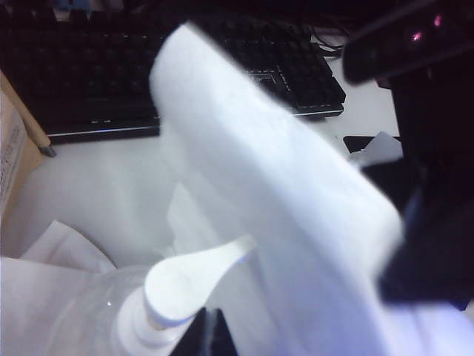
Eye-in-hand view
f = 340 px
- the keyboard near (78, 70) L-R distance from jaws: 14.0 cm left
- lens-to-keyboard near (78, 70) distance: 30.1 cm
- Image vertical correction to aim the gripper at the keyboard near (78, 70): Up
